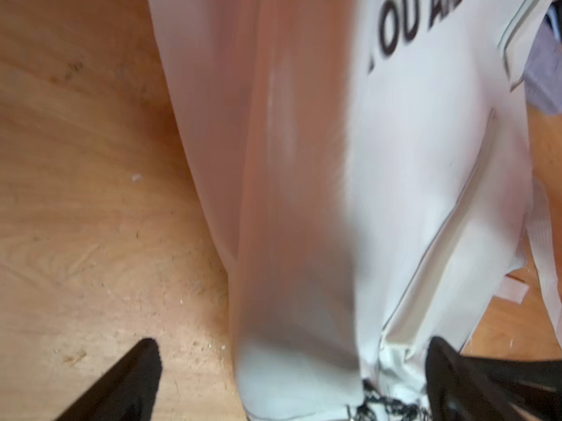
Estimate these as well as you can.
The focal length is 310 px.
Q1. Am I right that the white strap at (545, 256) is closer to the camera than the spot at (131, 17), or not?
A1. No

